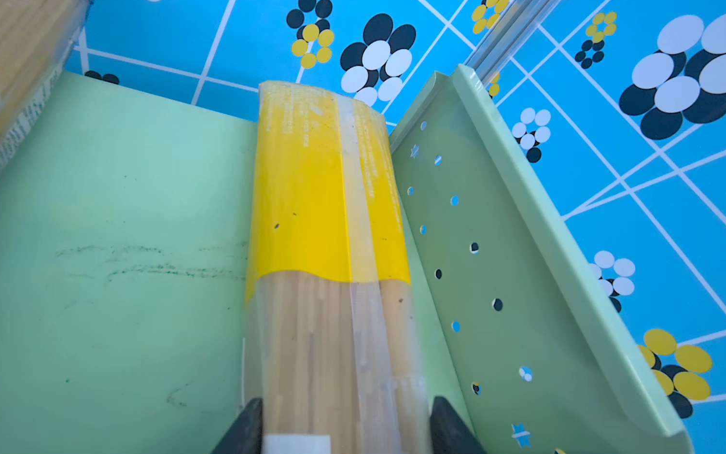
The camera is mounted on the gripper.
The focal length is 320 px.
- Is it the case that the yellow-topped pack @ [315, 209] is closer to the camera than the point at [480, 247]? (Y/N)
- Y
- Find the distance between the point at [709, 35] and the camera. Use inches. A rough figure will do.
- 14 inches
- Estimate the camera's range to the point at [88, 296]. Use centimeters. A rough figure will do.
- 11 centimeters
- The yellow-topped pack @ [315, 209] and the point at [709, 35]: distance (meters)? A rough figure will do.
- 0.49 meters
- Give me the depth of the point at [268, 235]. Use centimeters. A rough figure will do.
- 11 centimeters
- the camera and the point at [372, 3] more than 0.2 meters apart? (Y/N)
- Y
